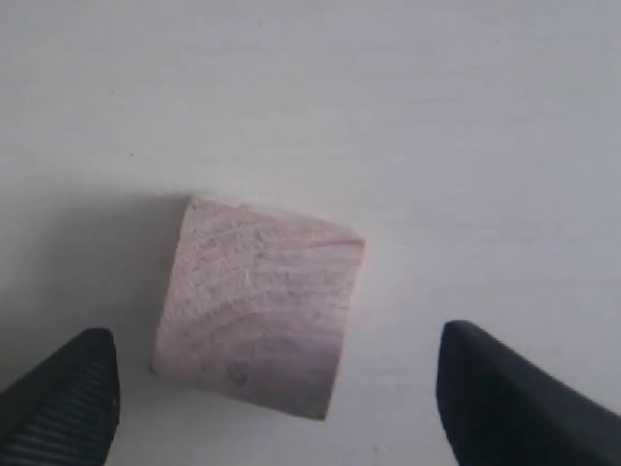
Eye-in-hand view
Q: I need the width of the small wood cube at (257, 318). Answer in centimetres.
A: 3.9 cm
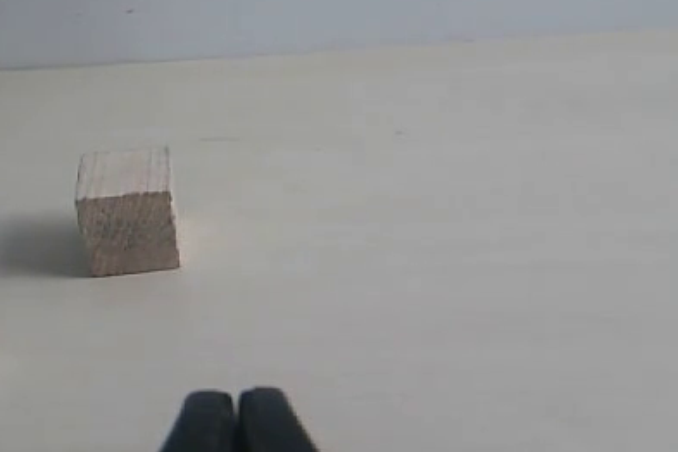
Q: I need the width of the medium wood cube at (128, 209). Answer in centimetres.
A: 5.1 cm
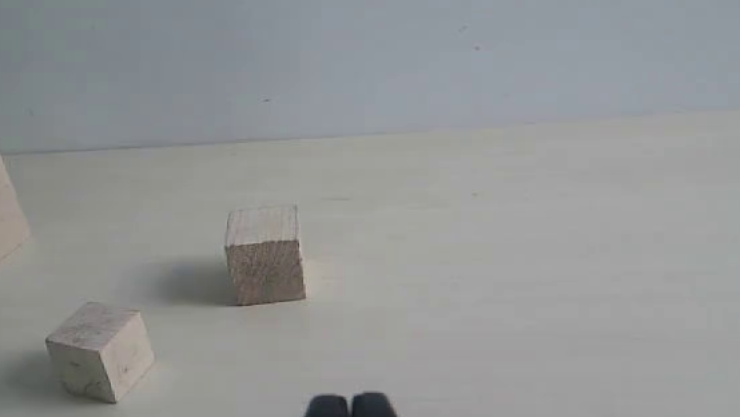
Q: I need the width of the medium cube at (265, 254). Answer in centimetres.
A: 5.0 cm
